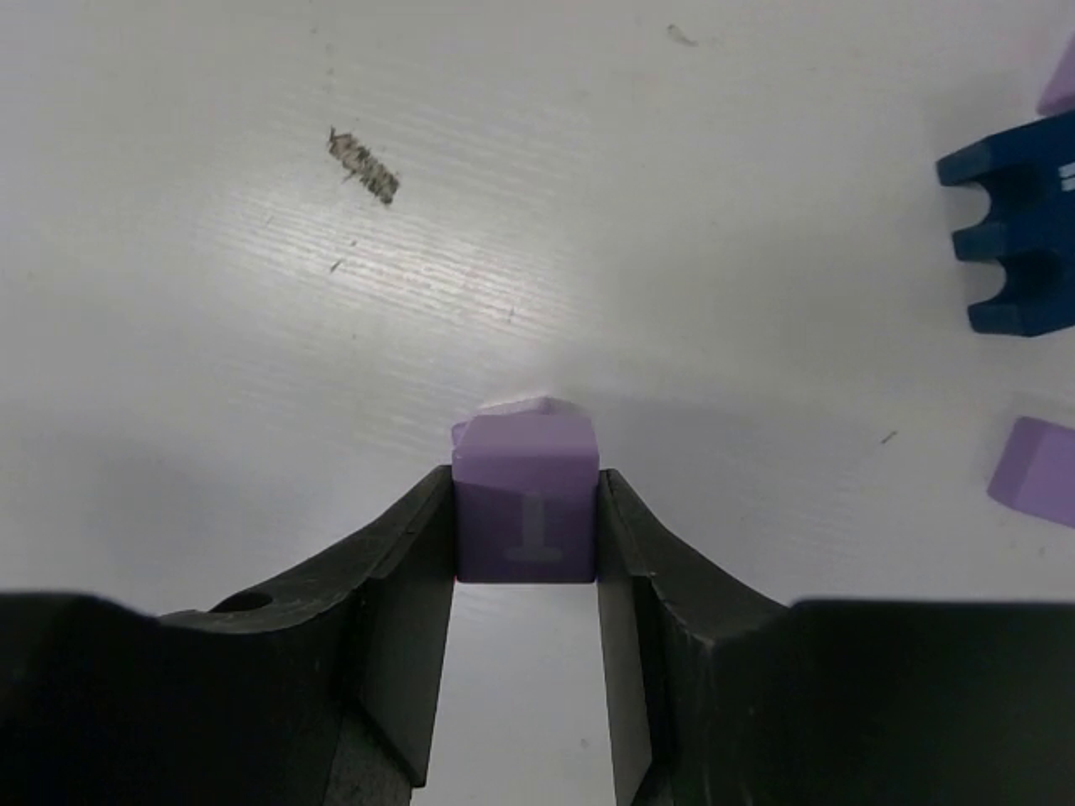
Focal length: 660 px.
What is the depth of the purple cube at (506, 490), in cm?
13.1
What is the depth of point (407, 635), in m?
0.096
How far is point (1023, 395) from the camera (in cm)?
22.0
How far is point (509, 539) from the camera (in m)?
0.135
